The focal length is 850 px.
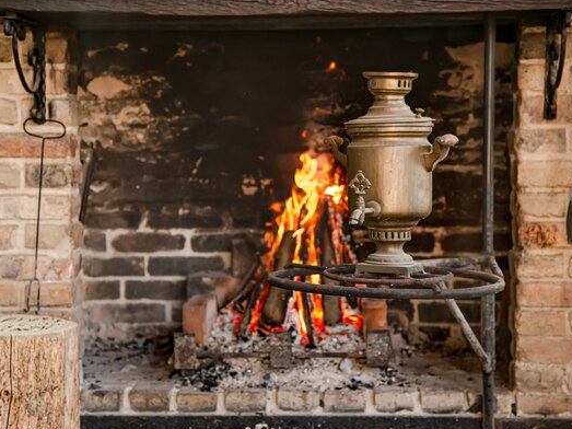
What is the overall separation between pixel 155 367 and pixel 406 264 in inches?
61.9

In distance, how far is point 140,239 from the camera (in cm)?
381

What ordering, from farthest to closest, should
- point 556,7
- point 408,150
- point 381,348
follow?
1. point 381,348
2. point 556,7
3. point 408,150

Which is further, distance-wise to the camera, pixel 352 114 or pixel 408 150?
pixel 352 114

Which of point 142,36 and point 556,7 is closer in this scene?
point 556,7

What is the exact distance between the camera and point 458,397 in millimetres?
3226

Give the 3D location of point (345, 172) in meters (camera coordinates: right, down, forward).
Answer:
(0.26, -0.19, 3.75)

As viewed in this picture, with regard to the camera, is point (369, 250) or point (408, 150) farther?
point (369, 250)

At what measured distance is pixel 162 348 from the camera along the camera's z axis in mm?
3744

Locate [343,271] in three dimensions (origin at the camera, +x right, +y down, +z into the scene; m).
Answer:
(0.17, 0.17, 2.51)

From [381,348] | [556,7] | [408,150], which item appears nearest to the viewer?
[408,150]

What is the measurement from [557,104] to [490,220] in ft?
1.63

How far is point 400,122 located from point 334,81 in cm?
148

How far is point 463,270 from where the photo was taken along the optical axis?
7.91 ft

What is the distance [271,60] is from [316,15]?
69cm

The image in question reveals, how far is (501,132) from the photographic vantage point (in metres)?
3.67

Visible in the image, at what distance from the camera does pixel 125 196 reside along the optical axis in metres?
3.80

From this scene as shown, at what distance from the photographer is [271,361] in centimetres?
340

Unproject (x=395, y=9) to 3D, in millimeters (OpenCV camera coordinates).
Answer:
(377, -707, 2936)

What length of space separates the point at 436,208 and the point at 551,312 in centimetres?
74

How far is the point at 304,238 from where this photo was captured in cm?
366

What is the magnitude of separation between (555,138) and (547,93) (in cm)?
17

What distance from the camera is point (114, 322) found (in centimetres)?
384
